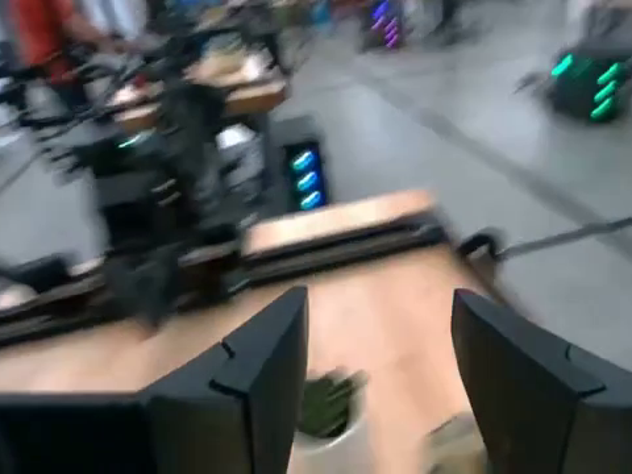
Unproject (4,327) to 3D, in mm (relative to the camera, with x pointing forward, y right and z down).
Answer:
(622, -434, 126)

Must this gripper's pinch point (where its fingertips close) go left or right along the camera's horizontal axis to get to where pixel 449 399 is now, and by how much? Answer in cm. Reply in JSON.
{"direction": "right", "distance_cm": 11.6}

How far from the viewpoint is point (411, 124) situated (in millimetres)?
3573

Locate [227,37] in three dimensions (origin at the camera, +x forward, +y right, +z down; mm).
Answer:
(2523, -516, -1169)

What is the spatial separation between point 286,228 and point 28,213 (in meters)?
3.014

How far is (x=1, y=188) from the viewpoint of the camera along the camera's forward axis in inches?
140.09

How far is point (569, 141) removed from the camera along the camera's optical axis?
2.835 meters

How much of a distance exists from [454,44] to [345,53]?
5.050ft

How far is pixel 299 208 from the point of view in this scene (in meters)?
2.299

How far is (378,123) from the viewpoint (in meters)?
3.728

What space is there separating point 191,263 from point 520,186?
243.2 centimetres

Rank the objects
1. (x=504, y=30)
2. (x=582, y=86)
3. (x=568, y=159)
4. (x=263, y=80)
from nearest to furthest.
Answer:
(x=263, y=80) < (x=568, y=159) < (x=582, y=86) < (x=504, y=30)

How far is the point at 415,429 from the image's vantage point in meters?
0.399

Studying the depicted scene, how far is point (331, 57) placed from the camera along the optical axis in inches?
238.67

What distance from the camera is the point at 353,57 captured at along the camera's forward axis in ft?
19.345

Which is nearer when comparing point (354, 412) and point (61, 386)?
point (354, 412)

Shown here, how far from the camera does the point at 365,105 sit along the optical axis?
4176 millimetres

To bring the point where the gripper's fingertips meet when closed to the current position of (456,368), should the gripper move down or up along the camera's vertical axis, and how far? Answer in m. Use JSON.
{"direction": "down", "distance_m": 0.123}

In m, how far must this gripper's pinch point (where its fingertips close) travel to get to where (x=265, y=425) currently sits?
0.049

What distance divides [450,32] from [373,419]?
624.2 cm

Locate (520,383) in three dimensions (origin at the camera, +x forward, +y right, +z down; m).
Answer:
(0.071, 0.035, 0.025)

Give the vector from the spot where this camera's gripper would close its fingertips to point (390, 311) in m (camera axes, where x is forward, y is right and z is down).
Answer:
(0.433, 0.078, 0.077)

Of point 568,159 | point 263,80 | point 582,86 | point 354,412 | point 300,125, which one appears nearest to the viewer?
point 354,412

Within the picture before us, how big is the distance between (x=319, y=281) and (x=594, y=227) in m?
1.934

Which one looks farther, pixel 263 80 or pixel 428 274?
pixel 263 80

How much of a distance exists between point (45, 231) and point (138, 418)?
10.535 ft
